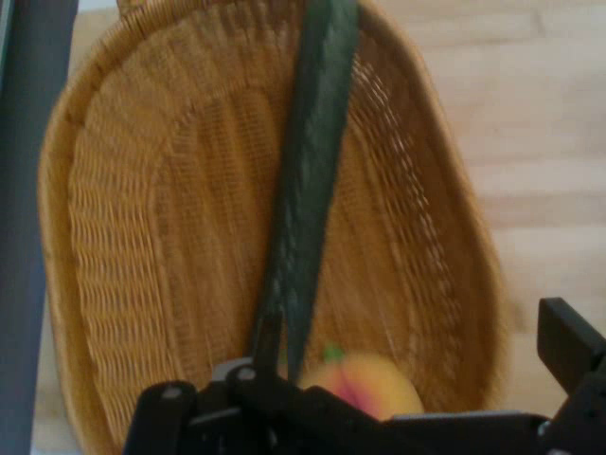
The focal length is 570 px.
Say the depth of the cucumber located at x=308, y=181. A rough figure will do.

approx. 34 cm

Say the depth of the spot at x=294, y=26. A rough figure will do.

approx. 42 cm

Say the depth of the spot at x=289, y=290. A rough figure will do.

approx. 34 cm

Say the depth of the spot at x=215, y=274. A rough figure will do.

approx. 41 cm

Say the depth of the spot at x=107, y=307. A rough figure will do.

approx. 38 cm

Say the depth of the spot at x=81, y=29. A rough figure will do.

approx. 49 cm

From where this photo was taken, how far away is the spot at x=98, y=130? A rough figure will do.

approx. 42 cm

What's the camera's distance to the spot at x=93, y=350? A rough figure will do.

approx. 36 cm

